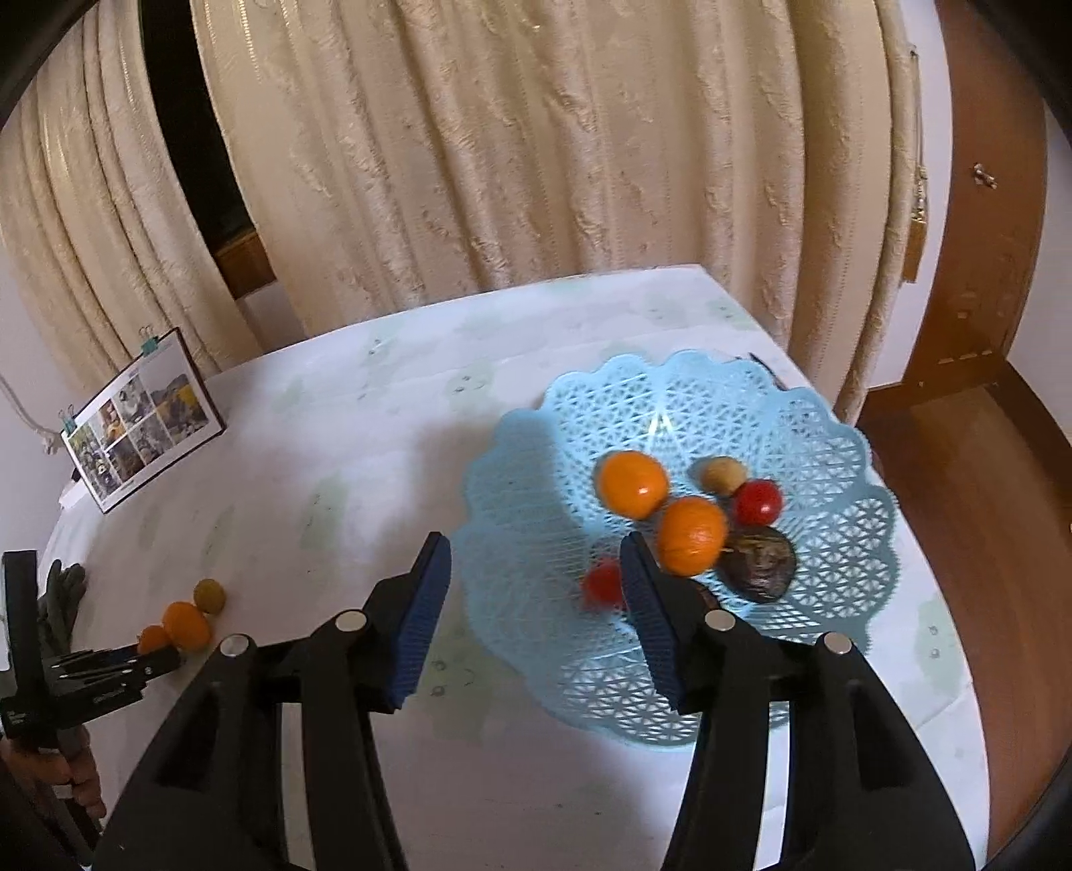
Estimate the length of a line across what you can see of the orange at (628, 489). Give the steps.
Actual span ≈ 3.5 cm
Opposite edges: (617, 513), (646, 455)
Apparent span = √((646 − 617)² + (513 − 455)²) = 65 px
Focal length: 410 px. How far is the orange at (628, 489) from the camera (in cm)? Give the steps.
Distance from the camera = focal length × actual span / apparent span = 410 × 3.5 / 65 = 22.1 cm
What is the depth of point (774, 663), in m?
0.064
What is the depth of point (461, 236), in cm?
63.9
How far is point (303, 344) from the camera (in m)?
0.441
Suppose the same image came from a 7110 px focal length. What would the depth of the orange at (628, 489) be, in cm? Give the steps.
Distance from the camera = focal length × actual span / apparent span = 7110 × 3.5 / 65 = 382.8 cm
